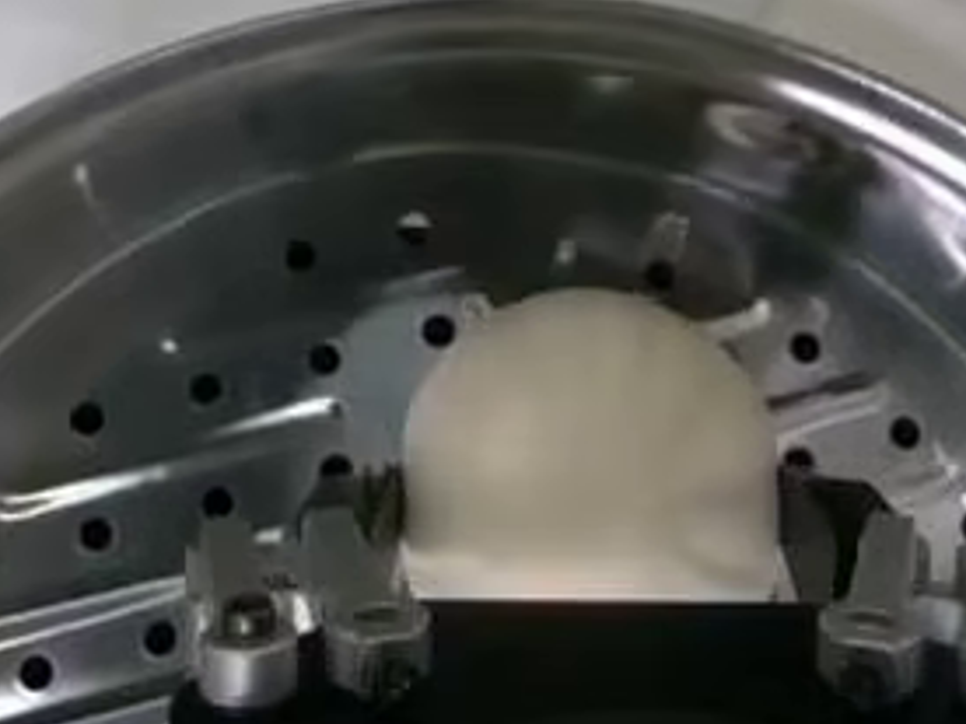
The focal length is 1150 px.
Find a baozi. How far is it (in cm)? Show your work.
Location: (575, 449)
Edge pixels: (404, 444), (775, 444)
Apparent size = 775 − 404 = 371 px
Physical size ≈ 7.6 cm
Depth = focal length × physical size ÷ apparent size = 1150 × 7.6 ÷ 371 = 23.6 cm
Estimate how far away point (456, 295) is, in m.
0.247
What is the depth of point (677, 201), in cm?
24.7
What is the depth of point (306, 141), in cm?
23.6
